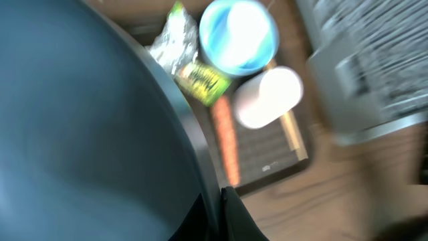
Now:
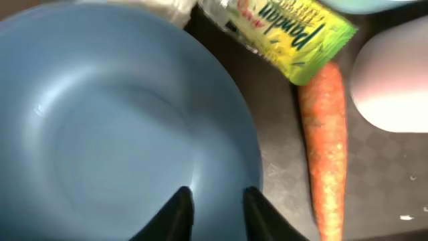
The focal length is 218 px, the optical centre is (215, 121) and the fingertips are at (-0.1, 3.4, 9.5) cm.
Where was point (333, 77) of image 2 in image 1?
[223, 101]
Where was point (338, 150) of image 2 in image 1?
[230, 134]
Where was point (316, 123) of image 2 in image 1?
[219, 122]
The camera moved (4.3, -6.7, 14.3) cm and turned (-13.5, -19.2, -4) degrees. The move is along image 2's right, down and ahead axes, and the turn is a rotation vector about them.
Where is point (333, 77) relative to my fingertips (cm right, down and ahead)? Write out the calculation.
In image 1: (223, 101)
Lens distortion: small
Corrected for the turn = (223, 101) rotated by (13.5, 19.2, 4) degrees = (307, 46)
Disparity in y = 46 - 77 = -31 px
Pixels from centre = 46 - 121 = -75 px
Depth = (focal length × move down - pixels from centre × move ahead) / disparity = (218 × (-6.7) - (-75) × 14.3) / (-31) = (-1460.6 - (-1072.5)) / (-31) = -388.1 / (-31) = 12.5 cm
Right of the camera = (x - centre x) × depth / focal length = (333 - 215) × 12.5 / 218 = 6.8 cm
Down from the camera = (y - centre y) × depth / focal length = (77 - 121) × 12.5 / 218 = -2.5 cm
Offset = (right, down, depth) - fingertips = (6.8, -2.5, 12.5) - (-0.1, 3.4, 9.5) = (6.9, -5.9, 3.0) cm
If I closed now, would that point be between the fingertips? no
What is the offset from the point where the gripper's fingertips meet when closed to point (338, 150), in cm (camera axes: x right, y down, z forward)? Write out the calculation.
In image 1: (230, 134)
Lens distortion: small
Corrected for the turn = (230, 134) rotated by (13.5, 19.2, 4) degrees = (310, 85)
Disparity in y = 85 - 150 = -65 px
Pixels from centre = 85 - 121 = -36 px
Depth = (focal length × move down - pixels from centre × move ahead) / disparity = (218 × (-6.7) - (-36) × 14.3) / (-65) = (-1460.6 - (-514.8)) / (-65) = -945.8 / (-65) = 14.6 cm
Right of the camera = (x - centre x) × depth / focal length = (338 - 215) × 14.6 / 218 = 8.2 cm
Down from the camera = (y - centre y) × depth / focal length = (150 - 121) × 14.6 / 218 = 1.9 cm
Offset = (right, down, depth) - fingertips = (8.2, 1.9, 14.6) - (-0.1, 3.4, 9.5) = (8.3, -1.5, 5.1) cm
If I closed now, would that point be between the fingertips? no
